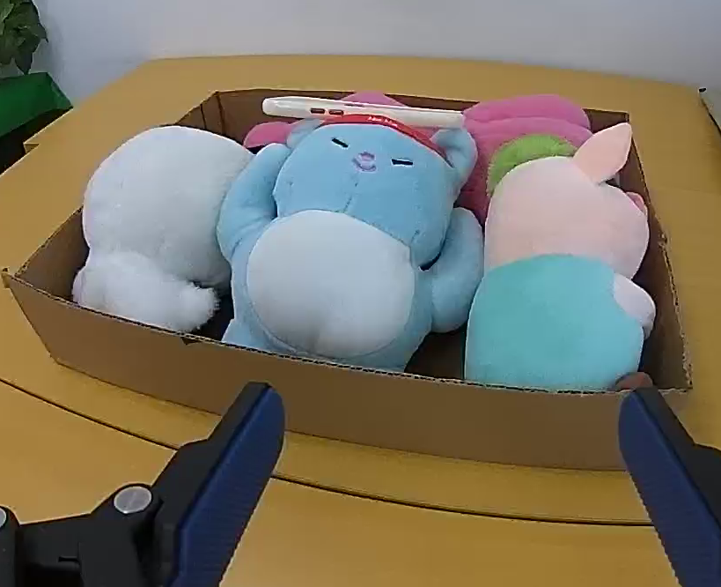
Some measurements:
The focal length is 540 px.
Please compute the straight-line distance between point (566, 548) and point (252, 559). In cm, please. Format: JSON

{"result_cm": 17}

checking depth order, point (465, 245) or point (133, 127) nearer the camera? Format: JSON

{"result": "point (465, 245)"}

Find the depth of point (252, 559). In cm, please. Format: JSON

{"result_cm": 28}

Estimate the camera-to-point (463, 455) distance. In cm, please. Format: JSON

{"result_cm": 31}

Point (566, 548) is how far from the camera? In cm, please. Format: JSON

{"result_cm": 26}

